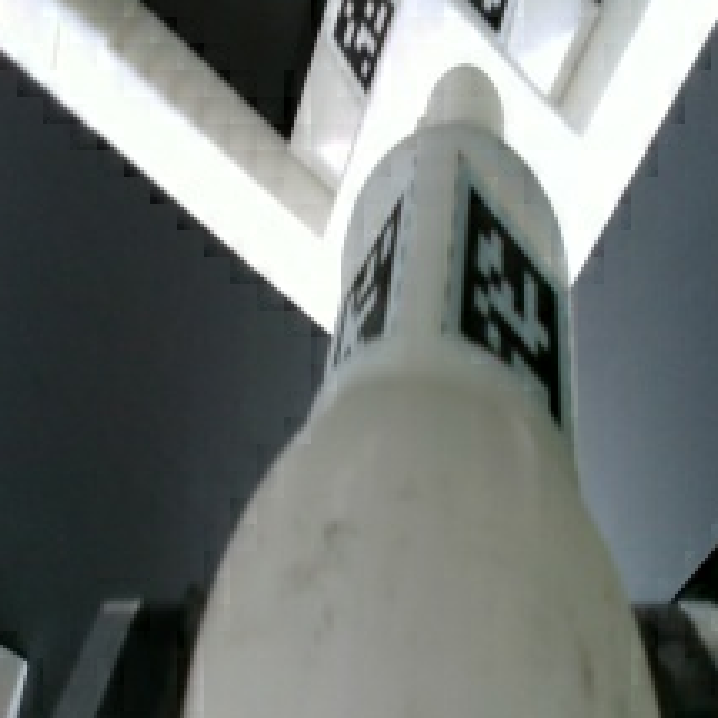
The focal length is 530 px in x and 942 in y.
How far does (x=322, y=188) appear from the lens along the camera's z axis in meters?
0.209

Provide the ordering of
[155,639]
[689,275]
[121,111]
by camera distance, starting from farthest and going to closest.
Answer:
[689,275] > [121,111] > [155,639]

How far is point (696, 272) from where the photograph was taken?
0.762 ft

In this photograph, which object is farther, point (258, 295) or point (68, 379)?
point (68, 379)

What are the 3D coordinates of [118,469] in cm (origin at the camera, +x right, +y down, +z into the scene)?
(-12.9, 3.3, 28.7)

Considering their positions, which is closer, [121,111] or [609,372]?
[121,111]

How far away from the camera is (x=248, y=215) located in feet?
0.654

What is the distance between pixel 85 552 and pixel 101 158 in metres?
0.147

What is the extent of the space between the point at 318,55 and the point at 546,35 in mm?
83

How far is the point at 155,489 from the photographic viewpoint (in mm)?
290

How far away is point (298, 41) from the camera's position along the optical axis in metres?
0.210

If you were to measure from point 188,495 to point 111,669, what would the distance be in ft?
0.710

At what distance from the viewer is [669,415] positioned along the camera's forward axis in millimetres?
259

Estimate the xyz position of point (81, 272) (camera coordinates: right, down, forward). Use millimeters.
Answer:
(-128, -23, 247)

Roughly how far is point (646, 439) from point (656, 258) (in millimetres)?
60

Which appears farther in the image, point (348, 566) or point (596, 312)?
point (596, 312)

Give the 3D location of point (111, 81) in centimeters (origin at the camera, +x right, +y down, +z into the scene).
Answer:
(-8.6, -5.4, 18.6)

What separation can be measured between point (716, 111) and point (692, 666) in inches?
7.07

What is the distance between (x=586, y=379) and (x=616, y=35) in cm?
10.1

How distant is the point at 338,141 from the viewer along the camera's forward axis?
0.201m

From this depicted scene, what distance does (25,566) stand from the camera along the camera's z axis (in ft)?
1.042

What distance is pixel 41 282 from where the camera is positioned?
0.250m

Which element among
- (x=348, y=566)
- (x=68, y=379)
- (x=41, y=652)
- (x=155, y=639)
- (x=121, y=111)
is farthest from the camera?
(x=41, y=652)
